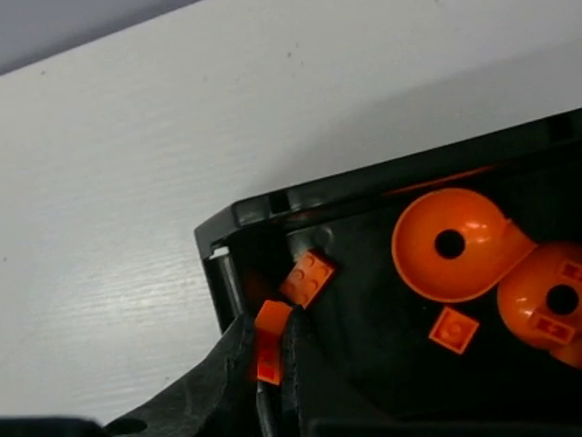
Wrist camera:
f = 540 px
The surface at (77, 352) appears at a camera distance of 29.4 cm.
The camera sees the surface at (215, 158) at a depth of 27.3 cm.
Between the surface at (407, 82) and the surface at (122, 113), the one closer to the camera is the surface at (407, 82).
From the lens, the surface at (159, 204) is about 28.1 cm away.
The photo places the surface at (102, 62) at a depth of 29.0 cm.
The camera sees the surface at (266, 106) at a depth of 26.6 cm.
